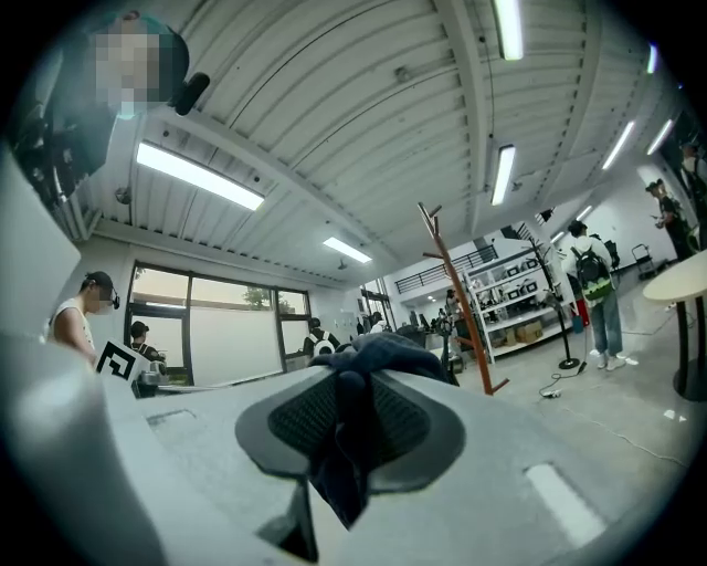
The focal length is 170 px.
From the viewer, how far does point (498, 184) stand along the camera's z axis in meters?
1.583

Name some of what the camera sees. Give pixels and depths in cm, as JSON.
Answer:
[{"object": "coat rack", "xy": [464, 304], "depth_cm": 58.7}]

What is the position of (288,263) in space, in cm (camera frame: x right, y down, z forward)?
(-141.8, -42.3, 329.4)

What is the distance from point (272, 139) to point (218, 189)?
2.123ft

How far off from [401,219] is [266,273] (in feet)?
9.197

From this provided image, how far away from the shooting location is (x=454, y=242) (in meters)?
3.631

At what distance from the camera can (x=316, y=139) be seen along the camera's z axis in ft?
4.047

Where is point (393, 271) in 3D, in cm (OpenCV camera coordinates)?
(98.8, -34.5, 445.9)

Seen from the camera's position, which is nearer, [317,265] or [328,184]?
[328,184]

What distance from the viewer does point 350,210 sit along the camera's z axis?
2.271m

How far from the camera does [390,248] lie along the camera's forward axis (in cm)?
360.4

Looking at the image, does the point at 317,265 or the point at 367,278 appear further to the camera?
the point at 367,278

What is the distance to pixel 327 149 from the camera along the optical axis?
1356 millimetres

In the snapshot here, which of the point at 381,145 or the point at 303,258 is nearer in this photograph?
the point at 381,145

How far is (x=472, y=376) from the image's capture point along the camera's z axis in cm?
231.3

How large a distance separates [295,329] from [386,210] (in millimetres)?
3062

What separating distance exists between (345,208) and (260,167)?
1236 millimetres

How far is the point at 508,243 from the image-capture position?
5.542 metres
